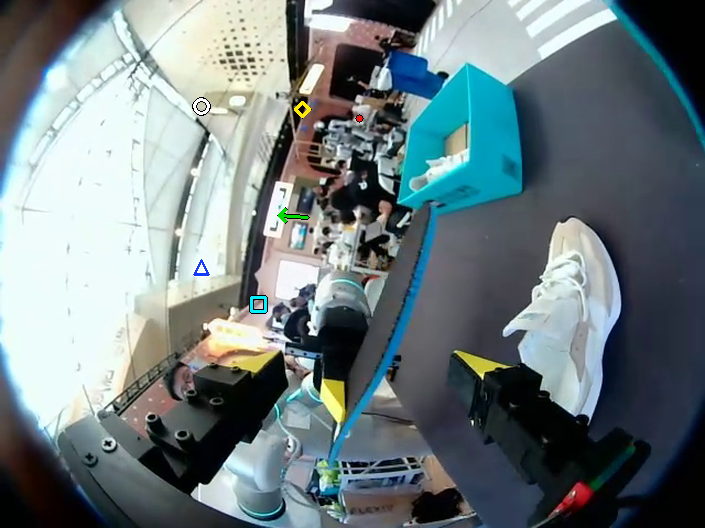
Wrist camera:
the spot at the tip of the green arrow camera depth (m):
6.5
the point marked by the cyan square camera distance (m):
6.5
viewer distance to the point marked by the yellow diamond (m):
5.5
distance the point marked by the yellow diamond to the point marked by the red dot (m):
2.9
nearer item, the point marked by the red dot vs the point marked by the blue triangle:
point marked by the red dot
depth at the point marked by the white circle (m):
3.6
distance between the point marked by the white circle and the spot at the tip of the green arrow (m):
4.1
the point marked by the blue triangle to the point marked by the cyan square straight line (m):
2.1
